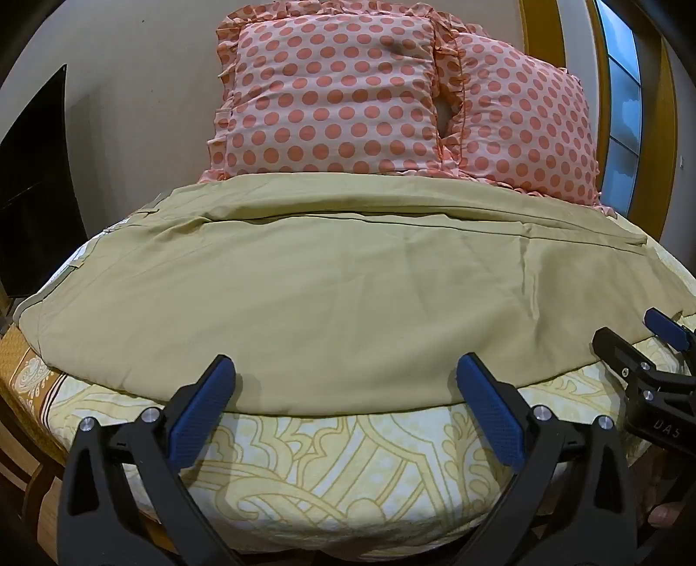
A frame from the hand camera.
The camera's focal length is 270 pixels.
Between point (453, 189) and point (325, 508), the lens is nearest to point (325, 508).
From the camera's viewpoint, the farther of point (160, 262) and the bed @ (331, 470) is point (160, 262).
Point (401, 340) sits 12.1 centimetres from the camera.
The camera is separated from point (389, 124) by 39.9 centimetres.
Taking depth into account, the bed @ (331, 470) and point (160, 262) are 20.5 centimetres apart.
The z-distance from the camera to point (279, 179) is 38.5 centimetres.
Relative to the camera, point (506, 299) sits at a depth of 13.7 centimetres.
